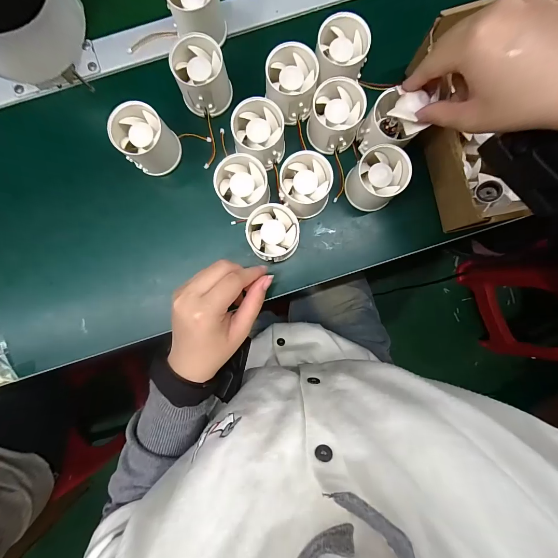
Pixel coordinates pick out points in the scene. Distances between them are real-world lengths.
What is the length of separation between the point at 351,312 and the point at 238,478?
0.360m

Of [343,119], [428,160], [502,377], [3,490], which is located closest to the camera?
[343,119]

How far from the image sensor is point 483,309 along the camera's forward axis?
0.990 m

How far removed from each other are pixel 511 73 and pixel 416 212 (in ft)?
0.569

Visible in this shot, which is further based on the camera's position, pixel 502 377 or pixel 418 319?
pixel 502 377

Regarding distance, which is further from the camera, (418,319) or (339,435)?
(418,319)

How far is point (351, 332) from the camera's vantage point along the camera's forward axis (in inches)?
19.68

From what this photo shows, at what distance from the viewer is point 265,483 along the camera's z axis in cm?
19.6

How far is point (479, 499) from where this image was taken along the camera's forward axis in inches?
6.65

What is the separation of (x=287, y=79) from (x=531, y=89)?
20.8 cm

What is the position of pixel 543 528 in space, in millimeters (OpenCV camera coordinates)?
(135, 127, 148)

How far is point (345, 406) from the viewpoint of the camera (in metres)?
0.244

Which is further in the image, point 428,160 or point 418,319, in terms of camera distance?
point 418,319

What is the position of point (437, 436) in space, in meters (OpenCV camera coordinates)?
(0.112, 0.111, 0.205)

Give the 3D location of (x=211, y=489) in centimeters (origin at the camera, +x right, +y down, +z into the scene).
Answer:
(-4.7, 14.5, 20.0)

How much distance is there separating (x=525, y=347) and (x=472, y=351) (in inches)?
7.82

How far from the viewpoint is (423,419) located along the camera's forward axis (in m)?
0.218

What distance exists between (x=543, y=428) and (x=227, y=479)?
225mm

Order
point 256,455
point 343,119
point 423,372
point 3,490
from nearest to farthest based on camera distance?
1. point 256,455
2. point 343,119
3. point 3,490
4. point 423,372

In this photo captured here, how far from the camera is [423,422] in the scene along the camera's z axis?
0.709 feet

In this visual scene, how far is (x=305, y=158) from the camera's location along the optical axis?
300 mm

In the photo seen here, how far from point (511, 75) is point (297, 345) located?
0.364 m

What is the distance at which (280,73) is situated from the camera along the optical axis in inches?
11.49
